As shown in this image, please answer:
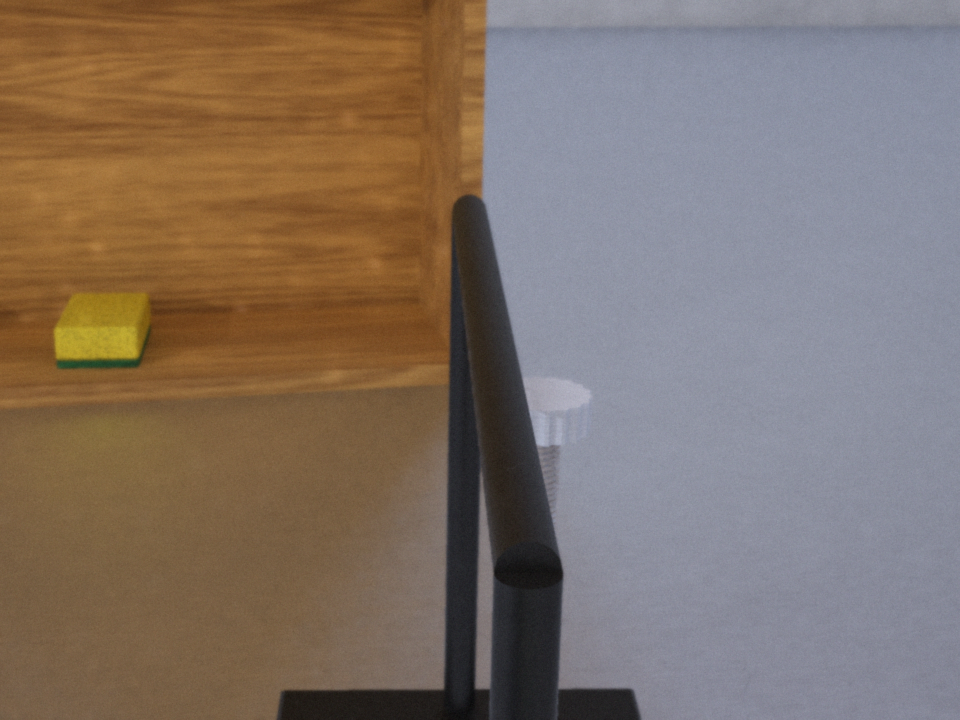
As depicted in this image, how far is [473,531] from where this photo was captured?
24.79 inches

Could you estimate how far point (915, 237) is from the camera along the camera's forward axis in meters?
1.545

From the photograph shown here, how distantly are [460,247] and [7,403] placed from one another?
0.597 metres

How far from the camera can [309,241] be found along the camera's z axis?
3.914 ft

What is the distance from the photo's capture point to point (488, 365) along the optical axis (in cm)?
39.7

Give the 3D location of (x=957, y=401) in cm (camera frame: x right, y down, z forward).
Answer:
(34.5, 3.0, 108.2)

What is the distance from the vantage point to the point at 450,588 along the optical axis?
63.9cm

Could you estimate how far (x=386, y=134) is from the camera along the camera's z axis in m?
1.179

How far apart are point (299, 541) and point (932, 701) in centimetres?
34.9

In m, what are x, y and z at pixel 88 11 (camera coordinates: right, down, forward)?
(-0.288, -0.256, 1.100)

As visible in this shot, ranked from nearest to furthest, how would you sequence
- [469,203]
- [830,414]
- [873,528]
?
[469,203], [873,528], [830,414]

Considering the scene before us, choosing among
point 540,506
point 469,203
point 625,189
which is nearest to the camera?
point 540,506

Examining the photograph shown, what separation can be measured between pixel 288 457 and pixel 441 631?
0.797ft

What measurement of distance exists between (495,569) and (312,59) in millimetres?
903

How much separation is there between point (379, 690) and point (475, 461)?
0.416 ft

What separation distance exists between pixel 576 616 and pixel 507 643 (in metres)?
0.478

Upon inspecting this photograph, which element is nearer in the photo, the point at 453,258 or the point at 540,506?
the point at 540,506

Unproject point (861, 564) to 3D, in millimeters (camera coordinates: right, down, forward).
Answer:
(212, 113, 830)

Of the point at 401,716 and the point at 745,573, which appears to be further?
the point at 745,573

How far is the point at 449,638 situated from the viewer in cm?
64.7

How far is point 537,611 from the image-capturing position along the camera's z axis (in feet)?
0.960

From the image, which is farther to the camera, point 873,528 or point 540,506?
point 873,528

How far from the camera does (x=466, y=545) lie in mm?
630
